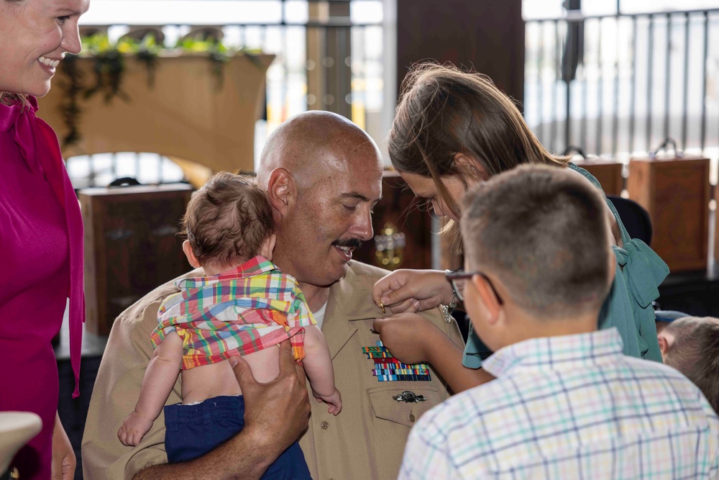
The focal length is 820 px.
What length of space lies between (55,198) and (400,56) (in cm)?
350

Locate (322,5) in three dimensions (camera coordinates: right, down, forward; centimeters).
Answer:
(-43, -272, 949)

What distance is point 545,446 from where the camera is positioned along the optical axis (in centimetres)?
108

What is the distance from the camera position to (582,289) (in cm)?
113

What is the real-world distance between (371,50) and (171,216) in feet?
18.9

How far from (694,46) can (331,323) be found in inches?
315

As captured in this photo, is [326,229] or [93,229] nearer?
[326,229]

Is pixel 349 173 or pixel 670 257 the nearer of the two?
pixel 349 173

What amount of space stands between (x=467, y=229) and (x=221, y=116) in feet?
13.8

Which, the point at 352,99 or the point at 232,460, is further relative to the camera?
the point at 352,99

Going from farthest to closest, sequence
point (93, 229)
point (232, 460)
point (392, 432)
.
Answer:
point (93, 229)
point (392, 432)
point (232, 460)

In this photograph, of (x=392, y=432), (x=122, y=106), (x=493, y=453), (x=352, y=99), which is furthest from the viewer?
(x=352, y=99)

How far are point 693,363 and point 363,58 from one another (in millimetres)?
5658

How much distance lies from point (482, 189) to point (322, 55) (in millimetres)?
7099

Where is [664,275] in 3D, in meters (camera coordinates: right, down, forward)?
(0.67, 0.08, 1.78)

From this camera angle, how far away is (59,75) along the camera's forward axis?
4453 millimetres

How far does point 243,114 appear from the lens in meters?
5.30

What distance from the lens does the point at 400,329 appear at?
197 cm

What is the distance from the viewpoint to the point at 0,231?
5.22ft

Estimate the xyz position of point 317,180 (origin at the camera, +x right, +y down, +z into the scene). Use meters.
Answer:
(-0.11, -0.16, 2.14)

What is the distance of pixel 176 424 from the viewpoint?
1.80 meters

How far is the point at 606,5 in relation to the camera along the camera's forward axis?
752 centimetres

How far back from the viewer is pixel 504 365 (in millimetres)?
1162
